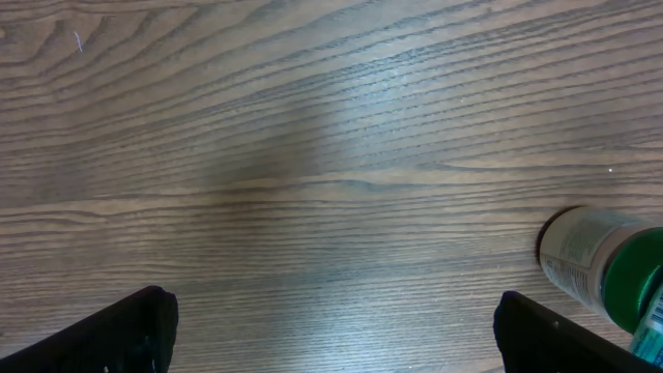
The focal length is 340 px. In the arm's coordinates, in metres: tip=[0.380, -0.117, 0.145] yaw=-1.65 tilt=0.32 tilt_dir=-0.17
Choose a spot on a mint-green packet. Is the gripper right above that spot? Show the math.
Mint-green packet: pixel (645, 347)
Where the gripper would land: (325, 205)
Offset right in the image ~ 0.158 m
Offset up in the image ~ -0.054 m
Image right, in the arm's axes = (cos(yaw), sin(yaw)) = (cos(-1.65), sin(-1.65)) = (-0.079, -0.997)
Image up, in the arm's axes = (-sin(yaw), cos(yaw)) = (0.997, -0.079)
Move = offset right * image right + offset up * image up = 0.158 * (-0.079, -0.997) + (-0.054) * (0.997, -0.079) = (-0.066, -0.153) m
Target = tip + move = (0.380, -0.117) + (-0.066, -0.153) = (0.314, -0.270) m
Length of the move = sqrt((-0.066)**2 + (-0.153)**2) = 0.167 m
Lined up (within 0.02 m)? 0.167 >= 0.02, so no
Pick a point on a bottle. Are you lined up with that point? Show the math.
Bottle: pixel (599, 245)
Where the gripper would land: (325, 205)
Offset right in the image ~ 0.165 m
Offset up in the image ~ -0.015 m
Image right, in the arm's axes = (cos(yaw), sin(yaw)) = (cos(-1.65), sin(-1.65)) = (-0.079, -0.997)
Image up, in the arm's axes = (-sin(yaw), cos(yaw)) = (0.997, -0.079)
Move = offset right * image right + offset up * image up = 0.165 * (-0.079, -0.997) + (-0.015) * (0.997, -0.079) = (-0.028, -0.163) m
Target = tip + move = (0.380, -0.117) + (-0.028, -0.163) = (0.352, -0.280) m
Length of the move = sqrt((-0.028)**2 + (-0.163)**2) = 0.165 m
Lined up (within 0.02 m)? 0.165 >= 0.02, so no
